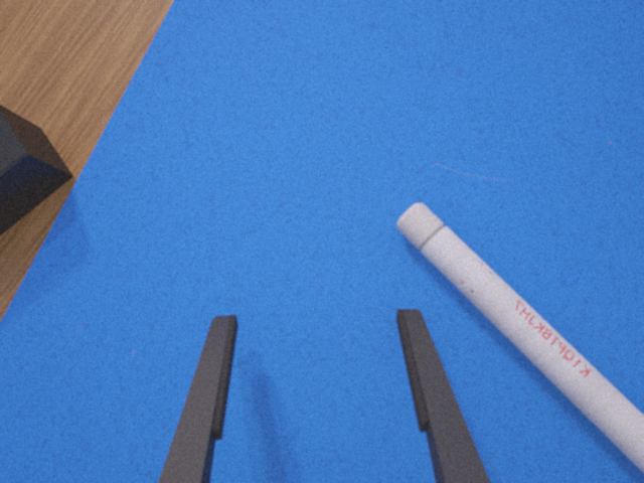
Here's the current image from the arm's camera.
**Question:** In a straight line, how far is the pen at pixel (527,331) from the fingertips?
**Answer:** About 53mm from the pen at pixel (527,331).

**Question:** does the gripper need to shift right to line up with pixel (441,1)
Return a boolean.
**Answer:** True

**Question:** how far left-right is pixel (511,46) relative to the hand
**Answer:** 60mm to the right to line up with pixel (511,46).

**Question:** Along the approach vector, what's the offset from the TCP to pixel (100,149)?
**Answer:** Something like 55mm.

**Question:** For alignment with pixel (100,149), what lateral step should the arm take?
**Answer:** My estimate is 70mm to the left.

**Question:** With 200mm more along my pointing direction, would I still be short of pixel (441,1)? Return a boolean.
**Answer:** False

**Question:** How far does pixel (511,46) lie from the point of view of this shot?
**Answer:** 139mm.

